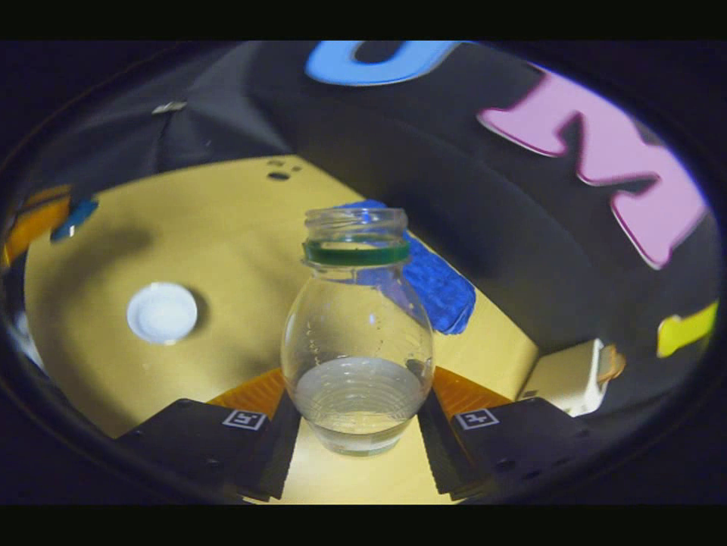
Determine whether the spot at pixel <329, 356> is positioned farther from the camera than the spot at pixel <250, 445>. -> yep
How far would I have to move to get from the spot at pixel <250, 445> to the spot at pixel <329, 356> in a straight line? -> Best guess: 0.046 m.
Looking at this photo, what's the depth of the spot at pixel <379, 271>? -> I'd estimate 0.083 m.
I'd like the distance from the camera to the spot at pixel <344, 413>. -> Close to 0.083 m.
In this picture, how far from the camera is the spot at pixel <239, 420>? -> Approximately 0.066 m.
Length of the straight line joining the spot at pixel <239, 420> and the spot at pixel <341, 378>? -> It comes to 0.043 m.
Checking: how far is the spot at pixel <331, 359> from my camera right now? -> Roughly 0.083 m from the viewpoint.
